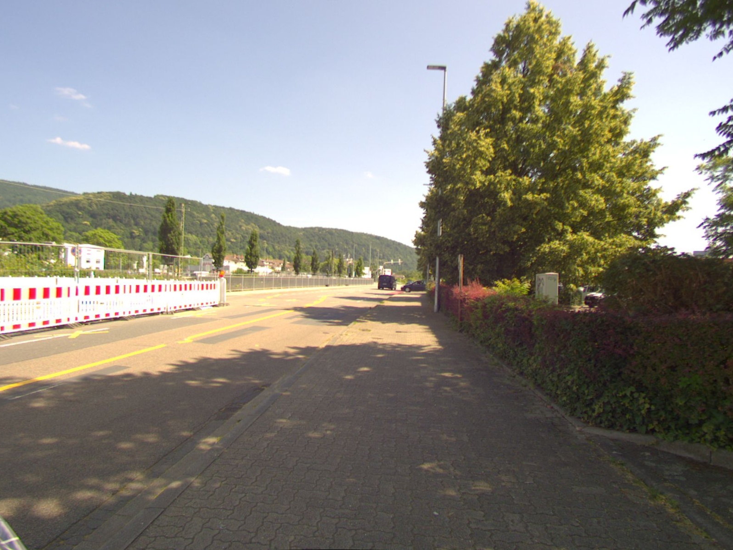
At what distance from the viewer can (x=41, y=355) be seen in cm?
716

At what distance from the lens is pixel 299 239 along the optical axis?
57071mm

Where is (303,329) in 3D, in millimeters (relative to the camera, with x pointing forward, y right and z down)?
(13142, -1818, 1531)

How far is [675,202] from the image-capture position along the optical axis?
16914mm

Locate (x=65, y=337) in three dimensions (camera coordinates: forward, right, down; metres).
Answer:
(9.26, -6.38, 1.28)

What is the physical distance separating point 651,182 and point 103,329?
17.4 metres

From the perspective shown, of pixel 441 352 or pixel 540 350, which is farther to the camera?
pixel 441 352

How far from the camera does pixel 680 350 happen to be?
3.99 m

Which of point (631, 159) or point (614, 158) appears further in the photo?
point (631, 159)

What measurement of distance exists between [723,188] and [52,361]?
1169 inches

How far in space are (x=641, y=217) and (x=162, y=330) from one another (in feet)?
52.7

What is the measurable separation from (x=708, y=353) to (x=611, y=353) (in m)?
0.72

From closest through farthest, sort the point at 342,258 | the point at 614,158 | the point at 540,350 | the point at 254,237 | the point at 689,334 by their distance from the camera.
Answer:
the point at 689,334 → the point at 540,350 → the point at 614,158 → the point at 254,237 → the point at 342,258

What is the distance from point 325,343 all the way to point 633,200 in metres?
11.4

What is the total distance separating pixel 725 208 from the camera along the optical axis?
22.6m

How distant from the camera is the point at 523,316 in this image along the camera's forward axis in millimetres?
6817

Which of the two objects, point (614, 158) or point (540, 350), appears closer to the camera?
point (540, 350)

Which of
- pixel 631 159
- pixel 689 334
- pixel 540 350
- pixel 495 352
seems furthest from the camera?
pixel 631 159

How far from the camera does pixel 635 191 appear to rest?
16.4m

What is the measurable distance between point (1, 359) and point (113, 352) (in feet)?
7.60

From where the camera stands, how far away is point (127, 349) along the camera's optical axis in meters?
8.19

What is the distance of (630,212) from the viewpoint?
16158 millimetres

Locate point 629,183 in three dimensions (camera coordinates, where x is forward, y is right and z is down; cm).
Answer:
(1746, 960, -325)
